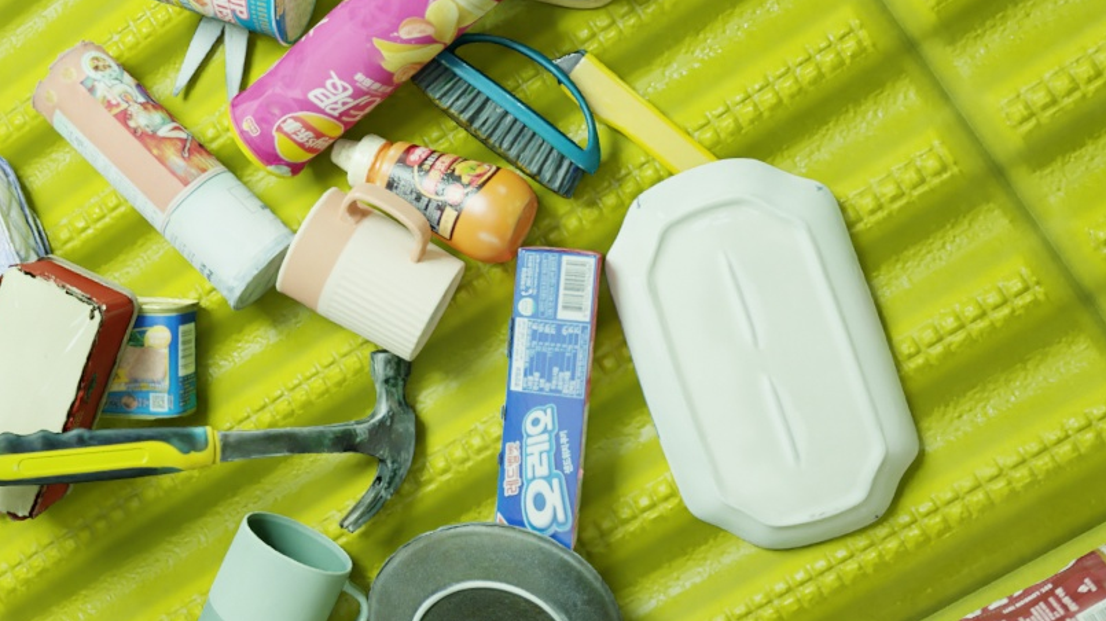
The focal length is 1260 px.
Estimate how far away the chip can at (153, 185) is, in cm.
90.7
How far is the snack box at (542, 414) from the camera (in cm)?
85.7
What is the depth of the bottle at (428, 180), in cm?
87.5
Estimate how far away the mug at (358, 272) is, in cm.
85.9
